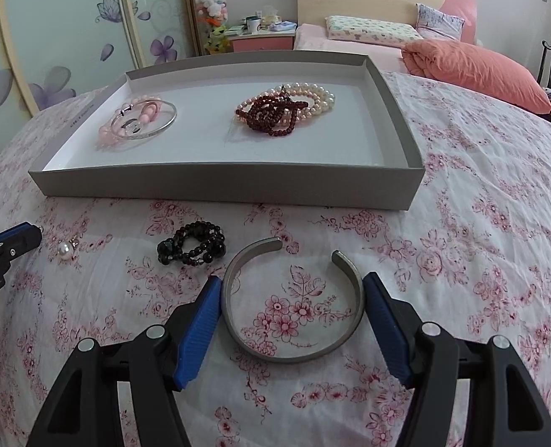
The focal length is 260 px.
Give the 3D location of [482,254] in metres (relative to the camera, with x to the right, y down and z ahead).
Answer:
(0.127, 0.021, 0.122)

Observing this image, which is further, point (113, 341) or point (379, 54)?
point (379, 54)

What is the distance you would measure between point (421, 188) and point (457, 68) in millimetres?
986

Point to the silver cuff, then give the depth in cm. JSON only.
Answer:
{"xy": [292, 344], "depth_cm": 10.8}

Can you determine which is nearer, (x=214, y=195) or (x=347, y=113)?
(x=214, y=195)

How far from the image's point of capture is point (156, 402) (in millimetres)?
49

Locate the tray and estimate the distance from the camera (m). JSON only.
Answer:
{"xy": [227, 185], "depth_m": 0.144}

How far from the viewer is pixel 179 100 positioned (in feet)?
0.84

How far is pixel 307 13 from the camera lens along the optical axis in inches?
57.81

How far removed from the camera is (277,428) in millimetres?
85

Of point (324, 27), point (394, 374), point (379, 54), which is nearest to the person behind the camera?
point (394, 374)

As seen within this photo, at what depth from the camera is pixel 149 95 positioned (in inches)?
10.99

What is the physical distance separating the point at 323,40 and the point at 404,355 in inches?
67.30

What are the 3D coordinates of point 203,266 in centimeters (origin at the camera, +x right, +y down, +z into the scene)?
(-3.9, 2.3, 13.5)

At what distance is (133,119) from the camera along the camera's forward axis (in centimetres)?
23.4

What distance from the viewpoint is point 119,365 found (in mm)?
64

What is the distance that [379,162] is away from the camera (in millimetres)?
172

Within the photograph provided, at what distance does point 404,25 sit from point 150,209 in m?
2.08

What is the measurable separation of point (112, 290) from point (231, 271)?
77mm
